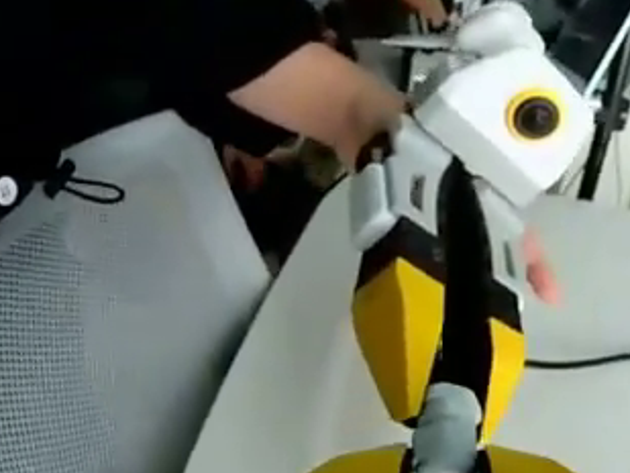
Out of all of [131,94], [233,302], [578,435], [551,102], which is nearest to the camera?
[551,102]

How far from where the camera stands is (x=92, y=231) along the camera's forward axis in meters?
0.260

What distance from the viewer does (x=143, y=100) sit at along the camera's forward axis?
29.5 cm

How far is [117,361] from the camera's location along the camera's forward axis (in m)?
0.252

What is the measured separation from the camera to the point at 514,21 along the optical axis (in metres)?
0.155

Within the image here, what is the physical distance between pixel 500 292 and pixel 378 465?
0.299 ft

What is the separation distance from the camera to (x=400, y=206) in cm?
15.5

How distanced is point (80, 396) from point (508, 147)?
26.8cm

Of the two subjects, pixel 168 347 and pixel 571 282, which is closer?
pixel 168 347

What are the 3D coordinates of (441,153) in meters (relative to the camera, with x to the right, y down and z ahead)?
(0.054, -0.037, 0.181)

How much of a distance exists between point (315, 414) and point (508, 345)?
6.52 inches

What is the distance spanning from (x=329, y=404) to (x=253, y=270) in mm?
152

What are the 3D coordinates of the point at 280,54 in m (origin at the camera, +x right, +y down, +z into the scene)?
(-0.029, -0.124, 0.282)

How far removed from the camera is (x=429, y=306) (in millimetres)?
137

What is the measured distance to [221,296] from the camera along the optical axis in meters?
0.351

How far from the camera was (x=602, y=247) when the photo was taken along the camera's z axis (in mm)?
441

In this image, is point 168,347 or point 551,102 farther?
point 168,347
